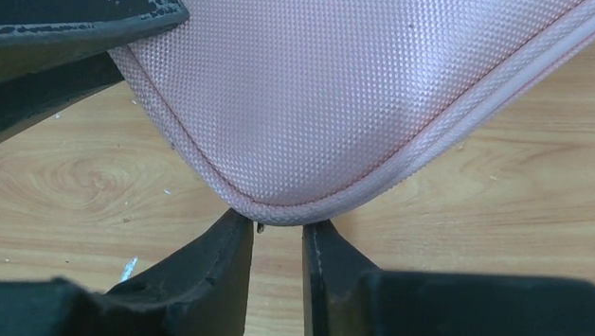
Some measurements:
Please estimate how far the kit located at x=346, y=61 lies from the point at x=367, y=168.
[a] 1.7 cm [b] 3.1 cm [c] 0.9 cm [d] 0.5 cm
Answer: b
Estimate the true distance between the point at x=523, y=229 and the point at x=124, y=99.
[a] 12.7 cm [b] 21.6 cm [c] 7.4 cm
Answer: b
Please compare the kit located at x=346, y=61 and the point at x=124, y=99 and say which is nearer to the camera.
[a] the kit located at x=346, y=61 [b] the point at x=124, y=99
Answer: a
